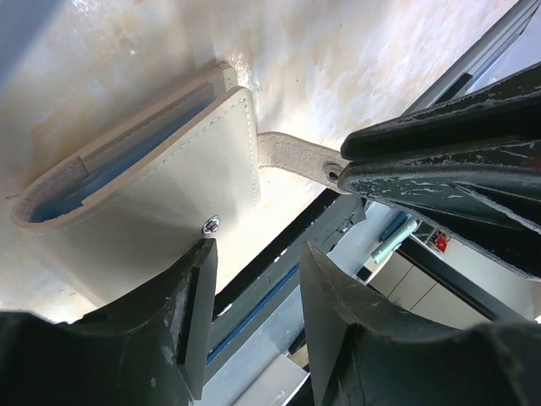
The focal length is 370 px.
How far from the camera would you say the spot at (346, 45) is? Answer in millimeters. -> 178 mm
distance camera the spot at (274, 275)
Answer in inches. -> 13.0 in
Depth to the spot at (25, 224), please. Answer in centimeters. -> 8.8 cm
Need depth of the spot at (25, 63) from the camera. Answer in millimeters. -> 75 mm
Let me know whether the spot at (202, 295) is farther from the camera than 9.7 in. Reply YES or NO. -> NO
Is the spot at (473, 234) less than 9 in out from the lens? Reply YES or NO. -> YES
